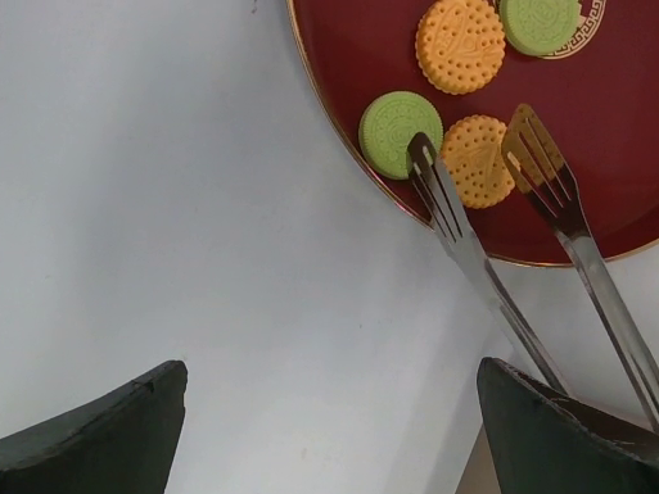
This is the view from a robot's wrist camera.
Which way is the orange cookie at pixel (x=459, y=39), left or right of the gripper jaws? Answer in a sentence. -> To bring the tool in line with the orange cookie at pixel (x=459, y=39), nudge it right.
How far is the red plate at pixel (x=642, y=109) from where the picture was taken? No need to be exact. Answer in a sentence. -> The distance from the camera to the red plate is 30 centimetres.
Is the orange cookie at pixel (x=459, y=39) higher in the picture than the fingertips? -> Yes.
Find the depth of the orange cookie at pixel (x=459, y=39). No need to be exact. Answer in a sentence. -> The depth at the orange cookie at pixel (x=459, y=39) is 26 centimetres.
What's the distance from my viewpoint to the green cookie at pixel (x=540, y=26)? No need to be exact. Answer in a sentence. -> By my estimate, the green cookie at pixel (x=540, y=26) is 27 centimetres from the camera.
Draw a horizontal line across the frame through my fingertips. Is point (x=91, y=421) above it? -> No.
